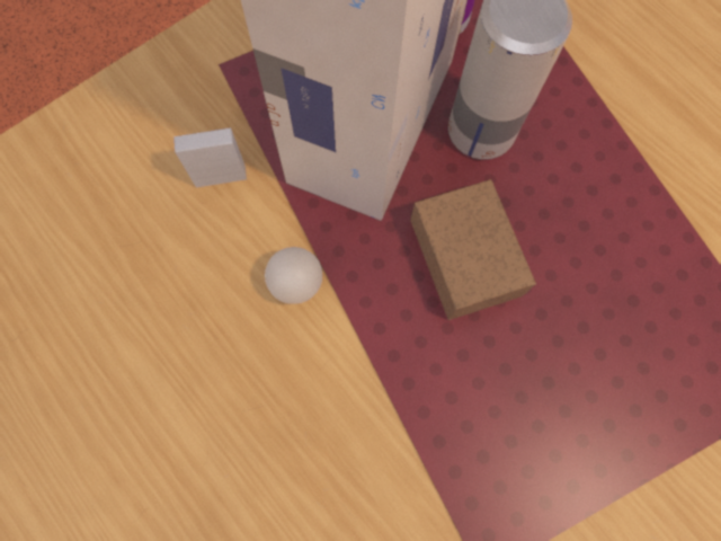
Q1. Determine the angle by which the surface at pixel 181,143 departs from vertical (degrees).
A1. About 89°.

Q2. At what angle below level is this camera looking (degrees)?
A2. About 73°.

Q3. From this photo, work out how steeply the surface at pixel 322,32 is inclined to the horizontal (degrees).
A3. About 90°.

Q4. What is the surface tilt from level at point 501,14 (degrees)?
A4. About 0°.

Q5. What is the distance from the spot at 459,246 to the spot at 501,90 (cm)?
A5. About 10 centimetres.

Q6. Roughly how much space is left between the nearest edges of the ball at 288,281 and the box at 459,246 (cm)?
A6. About 8 centimetres.

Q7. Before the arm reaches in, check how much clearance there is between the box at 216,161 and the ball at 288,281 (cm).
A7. About 7 centimetres.

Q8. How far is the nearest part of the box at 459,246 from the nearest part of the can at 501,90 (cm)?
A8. About 3 centimetres.

